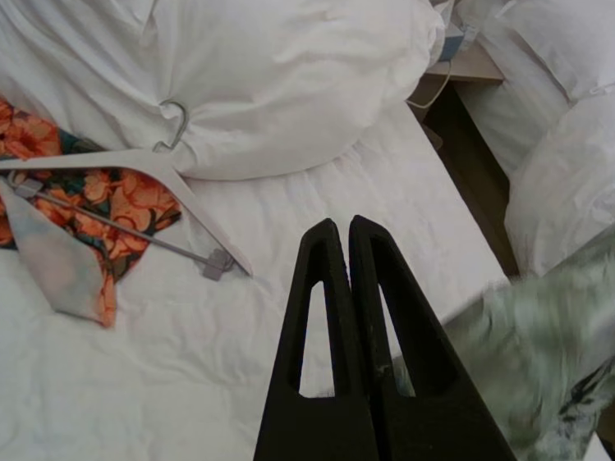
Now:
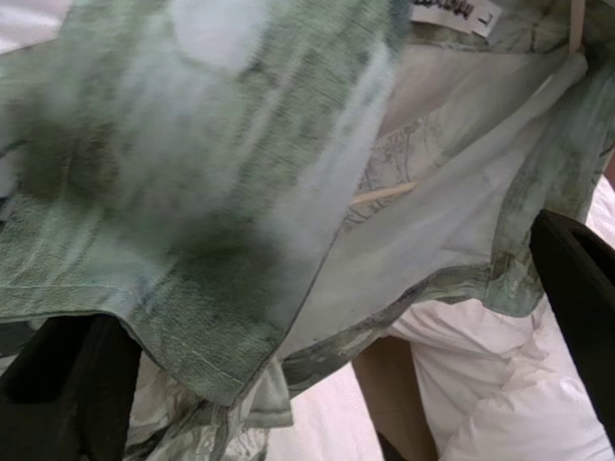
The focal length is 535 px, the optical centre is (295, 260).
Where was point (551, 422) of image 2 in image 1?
out of view
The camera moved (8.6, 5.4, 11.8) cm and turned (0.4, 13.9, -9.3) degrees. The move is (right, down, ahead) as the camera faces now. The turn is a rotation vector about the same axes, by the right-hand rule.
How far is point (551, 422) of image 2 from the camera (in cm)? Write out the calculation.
Match in image 1: out of view, so can't triangulate
Estimated depth ≈ 98.7 cm
